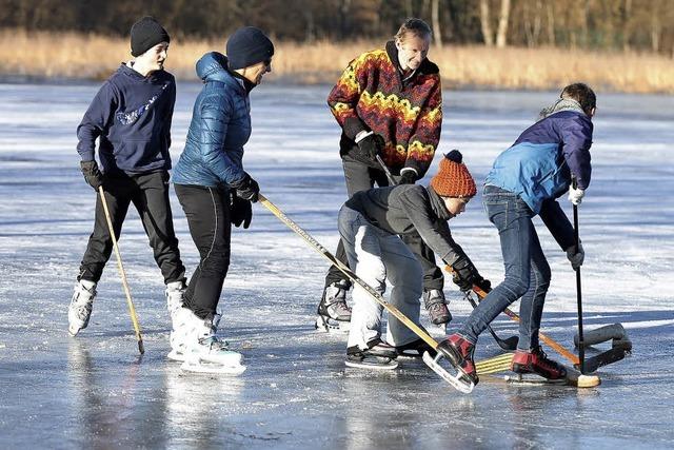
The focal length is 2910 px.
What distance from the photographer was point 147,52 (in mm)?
13625

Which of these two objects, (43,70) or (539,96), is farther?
(43,70)

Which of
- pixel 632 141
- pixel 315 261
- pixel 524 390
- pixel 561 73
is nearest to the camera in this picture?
pixel 524 390

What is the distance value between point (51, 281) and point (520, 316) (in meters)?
4.35

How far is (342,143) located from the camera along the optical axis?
1506 cm

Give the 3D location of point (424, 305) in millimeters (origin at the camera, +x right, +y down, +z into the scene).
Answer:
(455, 414, 15047)

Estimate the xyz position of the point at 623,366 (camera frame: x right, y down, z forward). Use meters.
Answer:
(1.29, 0.63, 13.03)

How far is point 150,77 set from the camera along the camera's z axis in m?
13.8

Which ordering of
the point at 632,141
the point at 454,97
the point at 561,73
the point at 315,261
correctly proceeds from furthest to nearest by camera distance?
the point at 561,73 → the point at 454,97 → the point at 632,141 → the point at 315,261

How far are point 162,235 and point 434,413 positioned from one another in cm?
316

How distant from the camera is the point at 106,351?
13047 millimetres

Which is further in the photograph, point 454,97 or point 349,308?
point 454,97

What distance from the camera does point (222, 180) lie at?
495 inches

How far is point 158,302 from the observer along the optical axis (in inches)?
606

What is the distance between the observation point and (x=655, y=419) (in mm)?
10828

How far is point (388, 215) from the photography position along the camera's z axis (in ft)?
42.0

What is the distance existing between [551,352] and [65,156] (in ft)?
61.4

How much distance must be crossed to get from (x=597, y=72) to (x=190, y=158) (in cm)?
6100

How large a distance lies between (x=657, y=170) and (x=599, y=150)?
4595 millimetres

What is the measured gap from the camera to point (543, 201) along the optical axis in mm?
12828

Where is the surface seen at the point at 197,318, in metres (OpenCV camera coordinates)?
(-0.61, 0.41, 12.64)

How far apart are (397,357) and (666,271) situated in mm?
5366

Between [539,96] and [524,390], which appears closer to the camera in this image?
[524,390]
